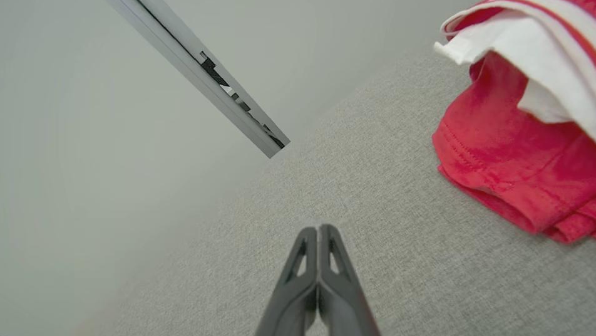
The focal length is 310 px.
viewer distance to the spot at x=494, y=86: 0.171 m
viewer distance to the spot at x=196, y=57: 0.594 m
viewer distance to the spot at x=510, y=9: 0.146 m
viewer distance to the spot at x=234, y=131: 0.677 m
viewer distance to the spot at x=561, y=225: 0.125 m
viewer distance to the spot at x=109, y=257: 0.773 m
